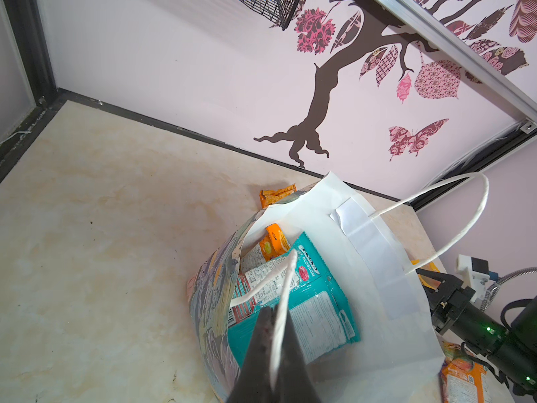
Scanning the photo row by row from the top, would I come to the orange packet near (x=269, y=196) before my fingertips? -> yes
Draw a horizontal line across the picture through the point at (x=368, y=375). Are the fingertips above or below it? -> above
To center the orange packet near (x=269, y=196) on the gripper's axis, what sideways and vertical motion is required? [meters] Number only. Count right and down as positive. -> [0.001, 0.156]
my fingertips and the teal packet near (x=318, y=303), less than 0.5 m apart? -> yes
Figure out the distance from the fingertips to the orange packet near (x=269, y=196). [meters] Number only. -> 0.432
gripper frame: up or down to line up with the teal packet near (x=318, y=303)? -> down
